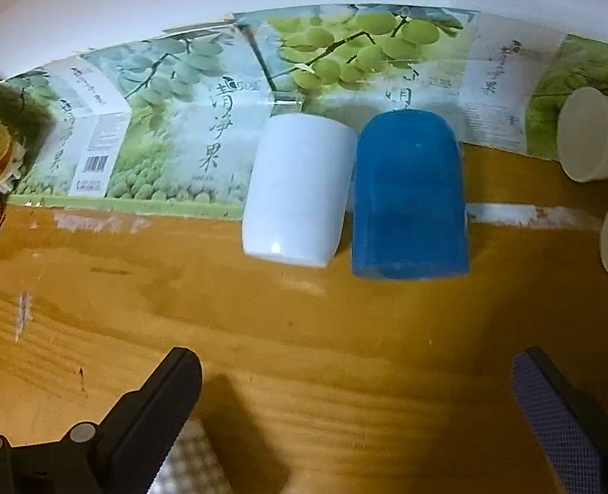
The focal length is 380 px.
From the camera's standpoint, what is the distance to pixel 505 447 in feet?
0.66

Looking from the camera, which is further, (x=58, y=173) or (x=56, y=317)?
(x=58, y=173)

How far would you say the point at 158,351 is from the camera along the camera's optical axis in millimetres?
270

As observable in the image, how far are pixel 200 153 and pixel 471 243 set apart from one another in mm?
225

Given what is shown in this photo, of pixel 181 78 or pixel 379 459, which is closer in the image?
pixel 379 459

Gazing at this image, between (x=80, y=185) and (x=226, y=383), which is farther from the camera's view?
(x=80, y=185)

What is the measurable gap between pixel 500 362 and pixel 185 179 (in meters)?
0.28

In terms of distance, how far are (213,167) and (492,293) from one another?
0.23 metres

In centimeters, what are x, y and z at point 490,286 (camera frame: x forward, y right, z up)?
(23.3, 12.5, -2.7)

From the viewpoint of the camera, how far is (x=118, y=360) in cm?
27.5

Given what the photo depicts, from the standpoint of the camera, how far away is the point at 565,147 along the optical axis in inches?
9.06

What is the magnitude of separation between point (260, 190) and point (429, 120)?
0.368 ft

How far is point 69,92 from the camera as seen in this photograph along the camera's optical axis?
0.31 m

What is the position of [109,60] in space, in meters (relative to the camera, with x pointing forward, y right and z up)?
(0.262, -0.169, 0.154)

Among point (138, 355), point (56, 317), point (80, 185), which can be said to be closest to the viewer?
point (138, 355)

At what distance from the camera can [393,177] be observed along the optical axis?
0.689 feet

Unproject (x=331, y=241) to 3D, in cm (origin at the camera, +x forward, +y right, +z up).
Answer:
(22.8, 1.7, 0.3)

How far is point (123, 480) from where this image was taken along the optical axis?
0.07m

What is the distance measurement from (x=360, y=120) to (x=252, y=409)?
22.7 centimetres

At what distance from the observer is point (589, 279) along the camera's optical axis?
21.6 cm

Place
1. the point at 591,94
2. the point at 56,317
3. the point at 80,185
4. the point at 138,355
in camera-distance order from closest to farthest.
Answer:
the point at 591,94 < the point at 138,355 < the point at 56,317 < the point at 80,185

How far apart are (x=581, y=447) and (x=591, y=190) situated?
255 millimetres

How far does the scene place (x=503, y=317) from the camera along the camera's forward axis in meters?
0.23
